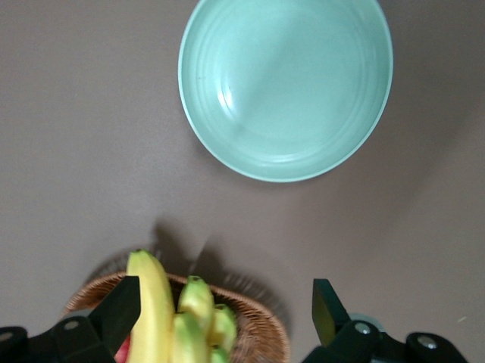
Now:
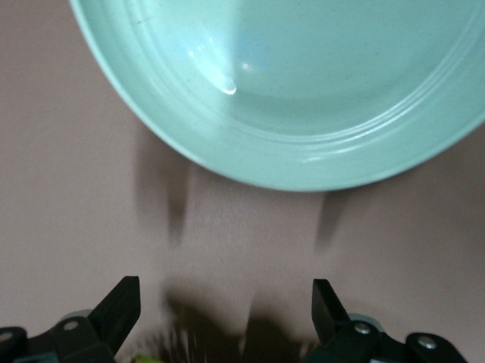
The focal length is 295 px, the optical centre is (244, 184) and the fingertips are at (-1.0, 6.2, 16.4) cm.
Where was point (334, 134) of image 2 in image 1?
[274, 156]
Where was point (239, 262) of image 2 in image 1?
[207, 213]
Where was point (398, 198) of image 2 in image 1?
[299, 194]
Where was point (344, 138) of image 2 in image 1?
[278, 159]
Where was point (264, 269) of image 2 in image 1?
[220, 221]
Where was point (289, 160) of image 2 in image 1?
[251, 163]
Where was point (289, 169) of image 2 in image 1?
[251, 166]
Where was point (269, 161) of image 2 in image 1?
[242, 160]
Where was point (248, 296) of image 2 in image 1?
[205, 236]
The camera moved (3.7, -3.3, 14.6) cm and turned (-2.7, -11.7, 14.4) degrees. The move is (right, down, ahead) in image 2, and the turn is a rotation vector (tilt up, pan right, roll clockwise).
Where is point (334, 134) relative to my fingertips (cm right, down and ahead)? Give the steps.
In image 1: (274, 156)
Lens distortion: small
Without the rotation = (274, 156) rotated by (2.7, 11.7, -14.4) degrees = (327, 126)
Parallax in y = 126 - 134 = -8 px, too small to triangulate
Estimated depth ~ 14.9 cm
Right of the camera = (x - centre x) * depth / focal length = (334 - 244) * 14.9 / 295 = 4.5 cm
Down from the camera = (y - centre y) * depth / focal length = (134 - 184) * 14.9 / 295 = -2.5 cm
Offset = (right, down, depth) - fingertips = (4.5, -2.5, 14.9) - (-1.0, 6.2, 16.4) = (5.5, -8.7, -1.5) cm
Is that point where the fingertips would close? no
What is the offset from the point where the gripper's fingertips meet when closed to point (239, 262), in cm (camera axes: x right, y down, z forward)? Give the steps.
In image 1: (207, 213)
Lens distortion: small
Without the rotation = (207, 213) rotated by (2.7, 11.7, -14.4) degrees = (273, 200)
Parallax in y = 200 - 262 = -62 px
Pixels from centre = 200 - 184 = 16 px
Depth = (focal length * move down - pixels from centre * move ahead) / parallax = (295 * (-3.3) - 16 * 14.6) / (-62) = (-973.5 - 233.6) / (-62) = -1207.1 / (-62) = 19.5 cm
Right of the camera = (x - centre x) * depth / focal length = (239 - 244) * 19.5 / 295 = -0.3 cm
Down from the camera = (y - centre y) * depth / focal length = (262 - 184) * 19.5 / 295 = 5.2 cm
Offset = (right, down, depth) - fingertips = (-0.3, 5.2, 19.5) - (-1.0, 6.2, 16.4) = (0.7, -1.0, 3.1) cm
Is that point where the fingertips would close? no
